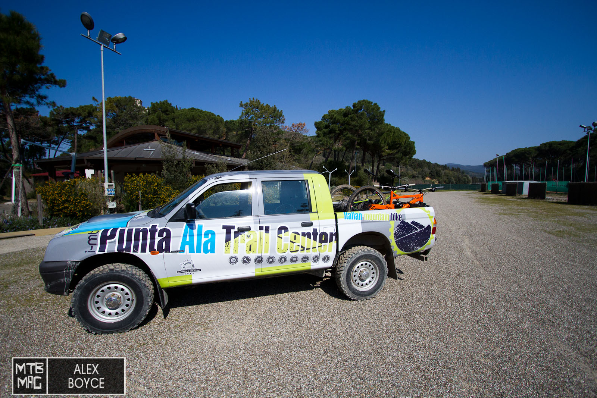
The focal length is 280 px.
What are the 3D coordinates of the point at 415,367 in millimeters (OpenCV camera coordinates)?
(1159, 1676, 2744)

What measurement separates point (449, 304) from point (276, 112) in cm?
3814

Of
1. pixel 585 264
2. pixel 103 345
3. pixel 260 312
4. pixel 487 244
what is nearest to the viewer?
pixel 103 345

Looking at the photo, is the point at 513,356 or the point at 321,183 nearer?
the point at 513,356

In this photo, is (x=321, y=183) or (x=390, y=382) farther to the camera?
(x=321, y=183)

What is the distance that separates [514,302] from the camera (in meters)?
4.14

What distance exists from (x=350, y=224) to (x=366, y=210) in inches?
17.0

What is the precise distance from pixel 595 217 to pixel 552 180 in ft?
254

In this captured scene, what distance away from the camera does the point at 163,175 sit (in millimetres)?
12930

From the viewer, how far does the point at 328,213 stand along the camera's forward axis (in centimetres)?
404

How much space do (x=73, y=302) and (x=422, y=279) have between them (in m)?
5.27

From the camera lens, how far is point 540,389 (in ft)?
8.05

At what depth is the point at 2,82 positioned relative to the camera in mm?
15938

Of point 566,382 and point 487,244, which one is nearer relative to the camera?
point 566,382

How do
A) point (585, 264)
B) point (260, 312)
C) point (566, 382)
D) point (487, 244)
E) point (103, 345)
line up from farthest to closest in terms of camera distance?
point (487, 244)
point (585, 264)
point (260, 312)
point (103, 345)
point (566, 382)

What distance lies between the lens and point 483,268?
18.8 feet

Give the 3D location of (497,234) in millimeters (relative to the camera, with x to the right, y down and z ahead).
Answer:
(6661, 1201, 9258)

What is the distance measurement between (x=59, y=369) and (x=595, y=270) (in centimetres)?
888

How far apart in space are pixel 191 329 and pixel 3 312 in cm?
284

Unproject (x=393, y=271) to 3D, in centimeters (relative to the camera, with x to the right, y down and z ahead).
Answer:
(156, 119, 453)

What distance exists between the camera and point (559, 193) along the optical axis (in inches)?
1400

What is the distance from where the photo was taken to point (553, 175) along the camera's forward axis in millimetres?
73125

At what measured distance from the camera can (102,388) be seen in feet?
8.39
